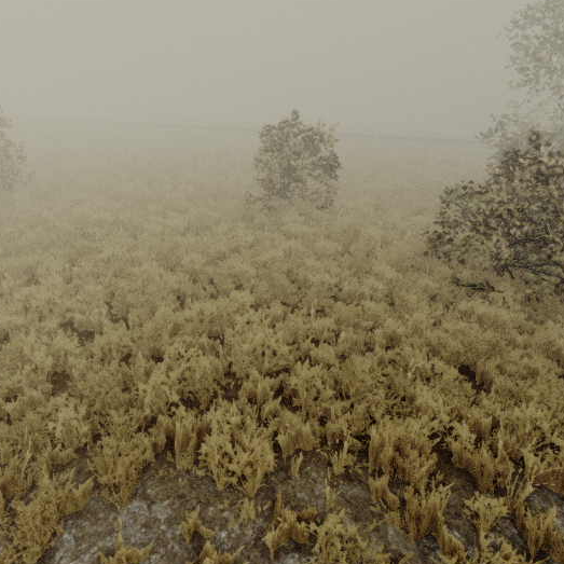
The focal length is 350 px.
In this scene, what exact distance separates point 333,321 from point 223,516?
3.31 m

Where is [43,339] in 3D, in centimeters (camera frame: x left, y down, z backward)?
(340, 80, -477)

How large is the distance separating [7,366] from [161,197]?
27.5ft

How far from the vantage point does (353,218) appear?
11.4 meters

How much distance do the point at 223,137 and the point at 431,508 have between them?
31.3 metres

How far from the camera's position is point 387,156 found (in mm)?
24788

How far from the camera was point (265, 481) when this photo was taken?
12.5 ft

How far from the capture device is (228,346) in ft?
18.0

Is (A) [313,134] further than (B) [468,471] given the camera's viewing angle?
Yes

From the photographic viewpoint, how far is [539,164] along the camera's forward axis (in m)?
6.34

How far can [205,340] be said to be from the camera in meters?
5.49

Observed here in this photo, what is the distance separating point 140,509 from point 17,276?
231 inches

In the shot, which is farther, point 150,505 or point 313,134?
point 313,134

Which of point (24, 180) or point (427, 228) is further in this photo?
point (24, 180)

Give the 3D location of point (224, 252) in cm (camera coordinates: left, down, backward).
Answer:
(145, -75, -851)

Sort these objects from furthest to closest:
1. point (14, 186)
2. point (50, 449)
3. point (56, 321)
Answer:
1. point (14, 186)
2. point (56, 321)
3. point (50, 449)

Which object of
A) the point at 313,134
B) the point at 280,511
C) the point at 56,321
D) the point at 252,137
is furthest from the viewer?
the point at 252,137

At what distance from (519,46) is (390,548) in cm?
1412

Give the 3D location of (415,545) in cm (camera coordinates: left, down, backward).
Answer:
(-119, 236, -338)

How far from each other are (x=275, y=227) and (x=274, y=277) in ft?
13.4

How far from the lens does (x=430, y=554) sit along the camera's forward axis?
3.32 meters

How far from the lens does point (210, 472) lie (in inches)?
152
